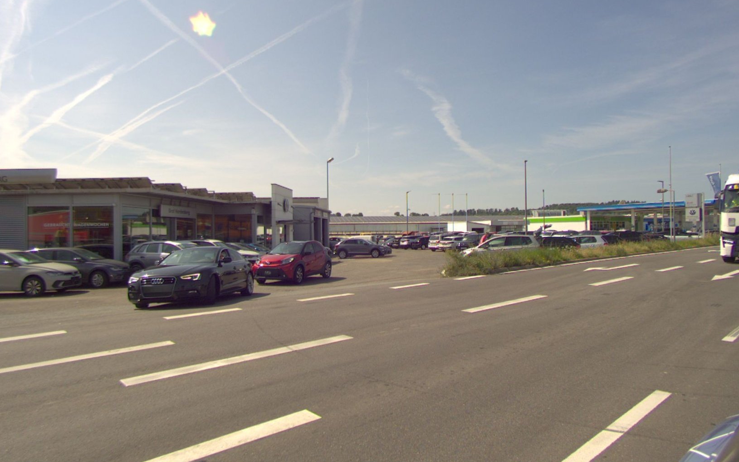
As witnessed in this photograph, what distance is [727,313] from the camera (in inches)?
331

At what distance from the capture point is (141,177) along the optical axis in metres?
20.3

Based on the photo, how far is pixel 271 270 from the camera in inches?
613

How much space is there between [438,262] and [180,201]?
1512 cm

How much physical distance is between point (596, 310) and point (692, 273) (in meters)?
9.11

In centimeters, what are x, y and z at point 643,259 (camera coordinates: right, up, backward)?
(1241, -125, -2127)

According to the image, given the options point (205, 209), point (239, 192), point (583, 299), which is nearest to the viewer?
point (583, 299)

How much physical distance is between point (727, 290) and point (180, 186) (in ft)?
73.9

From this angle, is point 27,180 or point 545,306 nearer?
point 545,306

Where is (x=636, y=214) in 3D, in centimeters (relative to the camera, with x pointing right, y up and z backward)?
(4515, 271, -7926)

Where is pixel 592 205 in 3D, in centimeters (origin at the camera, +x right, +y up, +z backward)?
(3899, 433, -8164)

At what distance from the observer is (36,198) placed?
1771 cm

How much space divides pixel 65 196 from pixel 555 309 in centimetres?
1872

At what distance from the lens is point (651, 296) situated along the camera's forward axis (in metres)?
10.3

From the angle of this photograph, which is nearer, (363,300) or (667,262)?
(363,300)

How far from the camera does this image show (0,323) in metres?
7.96

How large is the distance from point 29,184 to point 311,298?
58.8ft

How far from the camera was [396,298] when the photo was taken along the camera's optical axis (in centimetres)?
986

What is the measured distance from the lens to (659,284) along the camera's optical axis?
1249 centimetres

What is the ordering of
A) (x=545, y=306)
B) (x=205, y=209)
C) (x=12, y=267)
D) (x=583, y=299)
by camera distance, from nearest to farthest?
(x=545, y=306)
(x=583, y=299)
(x=12, y=267)
(x=205, y=209)

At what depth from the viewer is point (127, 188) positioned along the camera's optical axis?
1798 centimetres

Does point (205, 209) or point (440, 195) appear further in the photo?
point (440, 195)

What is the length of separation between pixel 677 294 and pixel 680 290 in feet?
2.54
